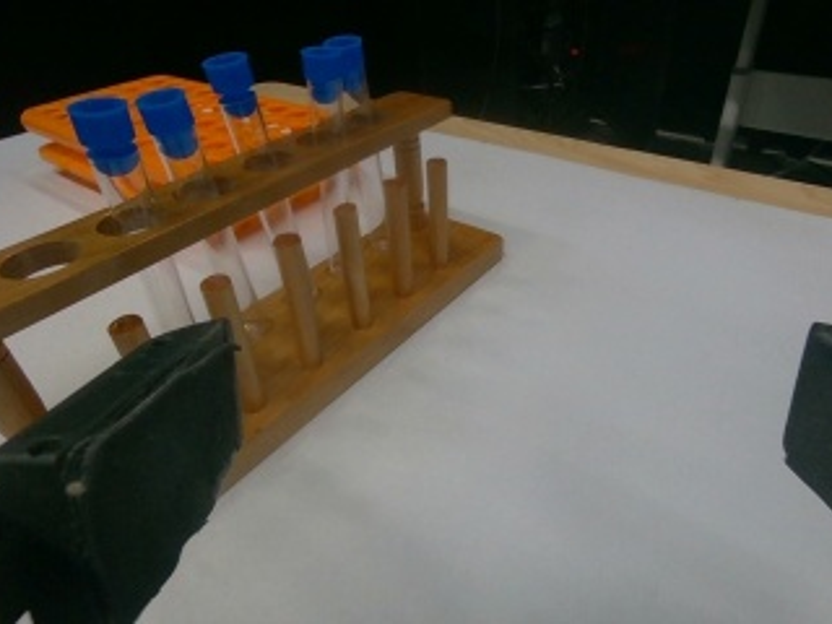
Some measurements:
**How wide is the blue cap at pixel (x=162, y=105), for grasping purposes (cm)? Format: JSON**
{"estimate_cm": 1.5}

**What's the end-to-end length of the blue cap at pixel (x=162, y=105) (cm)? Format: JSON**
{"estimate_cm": 2.2}

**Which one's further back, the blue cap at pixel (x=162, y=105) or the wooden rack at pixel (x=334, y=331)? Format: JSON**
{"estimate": "wooden rack"}

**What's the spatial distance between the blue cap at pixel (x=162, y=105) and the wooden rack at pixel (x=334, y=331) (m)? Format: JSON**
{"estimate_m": 0.112}

